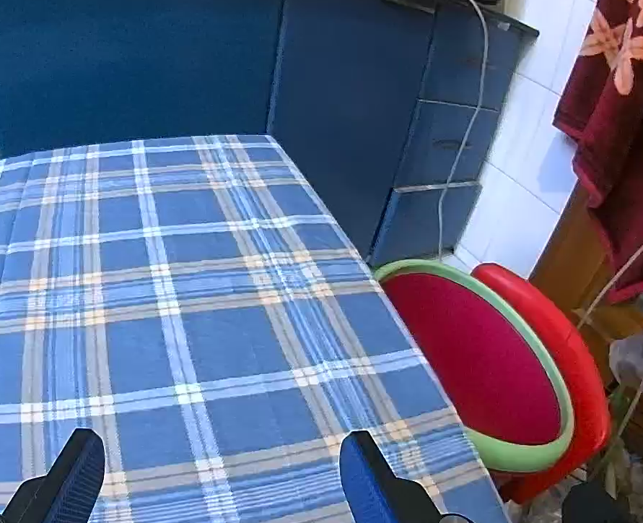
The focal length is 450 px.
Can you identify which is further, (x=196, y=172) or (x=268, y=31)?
(x=268, y=31)

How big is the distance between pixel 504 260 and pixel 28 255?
4.312 feet

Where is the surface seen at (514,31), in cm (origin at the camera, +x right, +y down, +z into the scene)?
(54.0, -61.6, 100.1)

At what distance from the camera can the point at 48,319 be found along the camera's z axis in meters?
0.238

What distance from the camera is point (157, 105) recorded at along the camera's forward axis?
2.066 feet

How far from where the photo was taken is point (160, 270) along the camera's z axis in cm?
29.5

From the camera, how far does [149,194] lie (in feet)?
1.207

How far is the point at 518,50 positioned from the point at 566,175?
1.183 ft

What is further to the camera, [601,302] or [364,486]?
[601,302]

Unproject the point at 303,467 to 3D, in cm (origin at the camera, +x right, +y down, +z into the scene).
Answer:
(-0.6, 10.1, 20.6)

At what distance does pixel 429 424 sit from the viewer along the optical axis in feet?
0.802

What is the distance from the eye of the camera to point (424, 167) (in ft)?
3.683

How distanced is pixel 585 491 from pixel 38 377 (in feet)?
0.866

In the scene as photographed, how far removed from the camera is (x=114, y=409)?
204 mm

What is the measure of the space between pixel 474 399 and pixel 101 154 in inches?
19.85

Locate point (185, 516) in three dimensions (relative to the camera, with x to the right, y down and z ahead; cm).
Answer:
(-5.8, 11.4, 17.0)

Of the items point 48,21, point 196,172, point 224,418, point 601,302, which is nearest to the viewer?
point 224,418

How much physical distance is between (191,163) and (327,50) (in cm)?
45.9

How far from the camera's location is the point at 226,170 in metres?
0.423

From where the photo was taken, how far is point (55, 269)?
27.3cm

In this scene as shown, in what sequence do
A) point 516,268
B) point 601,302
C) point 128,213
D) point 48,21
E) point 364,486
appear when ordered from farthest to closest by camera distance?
point 516,268 > point 601,302 > point 48,21 > point 128,213 > point 364,486

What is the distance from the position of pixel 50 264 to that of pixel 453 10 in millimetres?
950

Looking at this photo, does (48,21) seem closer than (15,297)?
No
